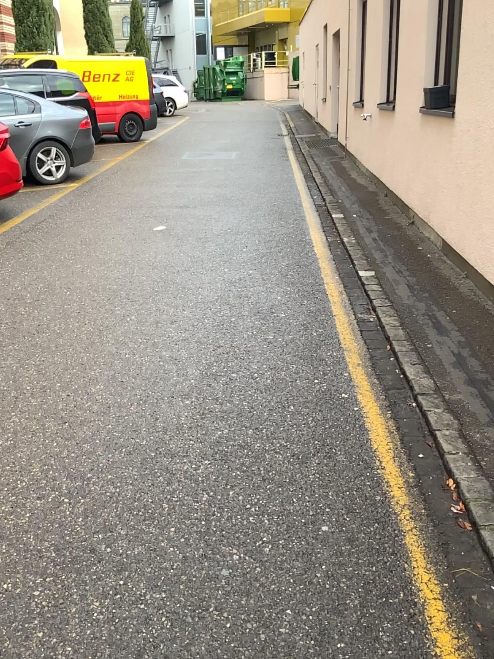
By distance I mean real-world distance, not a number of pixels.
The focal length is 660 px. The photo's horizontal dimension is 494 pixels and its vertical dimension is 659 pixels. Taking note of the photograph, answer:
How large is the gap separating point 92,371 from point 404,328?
75.3 inches

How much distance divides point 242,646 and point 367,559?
1.82 feet

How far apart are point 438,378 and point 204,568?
1789 millimetres

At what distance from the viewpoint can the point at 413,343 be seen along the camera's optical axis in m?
3.91

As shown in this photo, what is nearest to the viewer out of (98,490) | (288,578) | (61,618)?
(61,618)

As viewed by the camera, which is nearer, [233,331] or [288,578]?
[288,578]

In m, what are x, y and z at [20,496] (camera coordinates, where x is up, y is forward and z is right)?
(-0.64, 2.55, -0.87)

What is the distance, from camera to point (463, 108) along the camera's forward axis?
15.0 ft

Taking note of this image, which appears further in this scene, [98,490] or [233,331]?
[233,331]

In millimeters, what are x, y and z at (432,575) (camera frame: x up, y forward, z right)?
(-791, 2180, 599)

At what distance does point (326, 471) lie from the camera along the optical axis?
8.99 feet

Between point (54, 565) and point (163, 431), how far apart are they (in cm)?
93

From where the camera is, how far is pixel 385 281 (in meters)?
5.00

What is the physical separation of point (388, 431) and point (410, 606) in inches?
42.3

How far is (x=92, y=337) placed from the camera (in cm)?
409

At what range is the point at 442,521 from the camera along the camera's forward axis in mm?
2433

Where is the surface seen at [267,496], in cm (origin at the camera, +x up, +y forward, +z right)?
(-64, 258, 8)

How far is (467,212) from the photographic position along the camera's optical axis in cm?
471

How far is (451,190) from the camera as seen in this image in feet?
16.1

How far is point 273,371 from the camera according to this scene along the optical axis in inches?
144

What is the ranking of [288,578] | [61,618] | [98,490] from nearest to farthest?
[61,618]
[288,578]
[98,490]

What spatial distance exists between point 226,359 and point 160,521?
1482 mm
